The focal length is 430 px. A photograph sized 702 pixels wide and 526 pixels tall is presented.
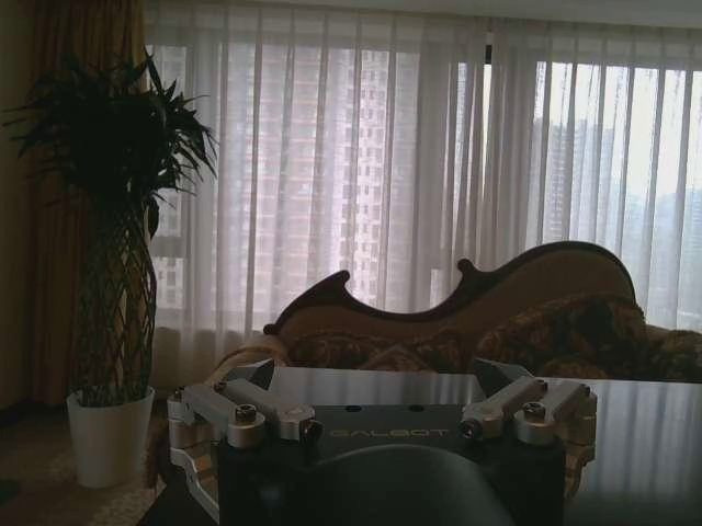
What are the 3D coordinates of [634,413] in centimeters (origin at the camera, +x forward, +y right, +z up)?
(57.1, 37.6, -19.2)

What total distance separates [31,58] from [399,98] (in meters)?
1.961

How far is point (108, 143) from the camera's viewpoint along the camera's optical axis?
1.648 m

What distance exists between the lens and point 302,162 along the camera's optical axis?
2.473m

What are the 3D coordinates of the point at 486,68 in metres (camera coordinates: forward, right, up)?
(2.523, 0.789, 1.181)

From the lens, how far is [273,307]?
249.4 centimetres

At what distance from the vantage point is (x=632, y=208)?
2.562 metres

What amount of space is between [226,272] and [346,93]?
1232mm

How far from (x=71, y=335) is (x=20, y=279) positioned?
39.7cm

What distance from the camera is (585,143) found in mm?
2549

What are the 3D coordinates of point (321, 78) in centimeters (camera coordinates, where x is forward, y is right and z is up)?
(244.8, -17.1, 108.6)

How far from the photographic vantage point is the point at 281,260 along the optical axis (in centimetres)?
249.6

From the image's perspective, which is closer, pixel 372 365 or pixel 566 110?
pixel 372 365

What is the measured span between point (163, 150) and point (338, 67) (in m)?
1.194

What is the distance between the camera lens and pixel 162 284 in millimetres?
2518

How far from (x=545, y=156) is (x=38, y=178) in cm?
278.3

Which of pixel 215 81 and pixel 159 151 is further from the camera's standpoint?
pixel 215 81

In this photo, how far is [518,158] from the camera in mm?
2541

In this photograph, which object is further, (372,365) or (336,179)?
(336,179)

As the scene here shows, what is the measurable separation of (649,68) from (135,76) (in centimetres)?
277.9

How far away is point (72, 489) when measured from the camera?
170.4 cm
